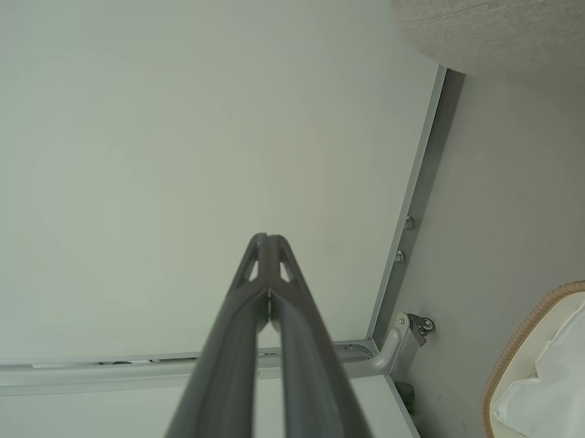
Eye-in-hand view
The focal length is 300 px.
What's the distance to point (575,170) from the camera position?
46.1 cm
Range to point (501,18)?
20.4 cm
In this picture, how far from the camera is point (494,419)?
42.8 cm
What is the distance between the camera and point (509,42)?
21.8 cm
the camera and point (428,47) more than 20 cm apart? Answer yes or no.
yes
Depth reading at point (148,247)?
68.3 cm
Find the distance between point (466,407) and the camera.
67.4 cm
